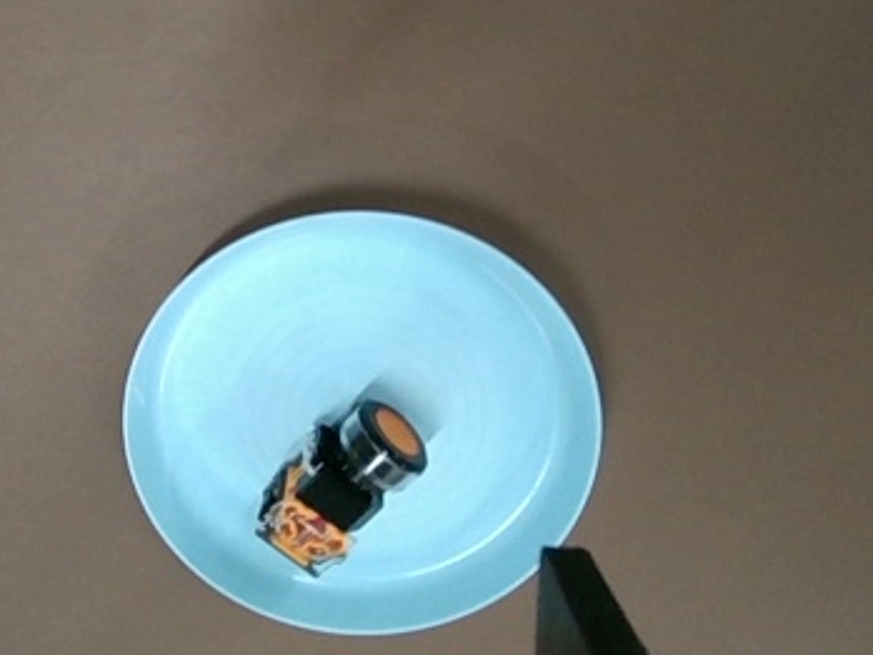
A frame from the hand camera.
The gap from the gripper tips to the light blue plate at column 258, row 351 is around 218 mm.
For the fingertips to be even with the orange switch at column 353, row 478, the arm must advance 201 mm.
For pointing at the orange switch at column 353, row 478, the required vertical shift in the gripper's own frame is down.
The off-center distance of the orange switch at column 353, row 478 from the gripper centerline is 25 mm right.
